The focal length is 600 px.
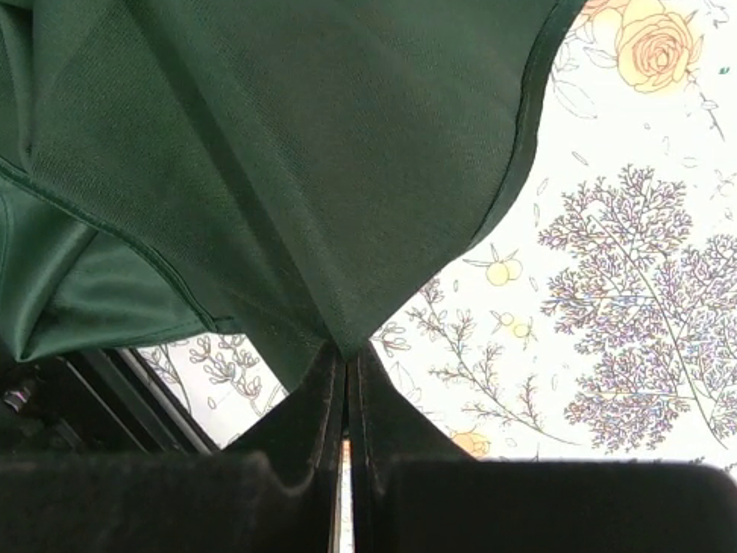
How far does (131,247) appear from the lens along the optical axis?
0.217m

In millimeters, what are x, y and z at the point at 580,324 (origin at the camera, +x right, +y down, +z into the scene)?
(92, 21, 261)

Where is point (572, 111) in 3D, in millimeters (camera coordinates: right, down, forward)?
(75, -61, 221)

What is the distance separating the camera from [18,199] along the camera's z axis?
0.741 feet

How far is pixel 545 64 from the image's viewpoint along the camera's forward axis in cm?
21.2

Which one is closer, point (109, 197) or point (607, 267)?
point (109, 197)

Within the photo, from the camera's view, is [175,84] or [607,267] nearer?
[175,84]

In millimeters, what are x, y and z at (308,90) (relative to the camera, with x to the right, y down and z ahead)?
(-19, -59, 187)

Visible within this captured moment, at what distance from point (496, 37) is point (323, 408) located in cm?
15.9

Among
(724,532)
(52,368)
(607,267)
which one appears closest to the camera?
(724,532)

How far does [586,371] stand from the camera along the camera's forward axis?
272mm

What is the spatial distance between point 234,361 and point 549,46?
0.183 m

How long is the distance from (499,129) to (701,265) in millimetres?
111

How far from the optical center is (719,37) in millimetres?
210

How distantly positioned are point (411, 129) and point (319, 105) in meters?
0.031

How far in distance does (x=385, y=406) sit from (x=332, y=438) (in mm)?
14

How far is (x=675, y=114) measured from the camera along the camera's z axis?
0.221 metres

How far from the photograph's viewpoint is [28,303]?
0.237 metres

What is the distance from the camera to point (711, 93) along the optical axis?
8.59 inches

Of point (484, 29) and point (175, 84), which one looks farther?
point (484, 29)

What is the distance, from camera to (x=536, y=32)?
20.9 centimetres

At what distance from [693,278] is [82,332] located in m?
0.260

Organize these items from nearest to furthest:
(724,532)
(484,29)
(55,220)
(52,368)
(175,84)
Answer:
(724,532) → (175,84) → (484,29) → (55,220) → (52,368)
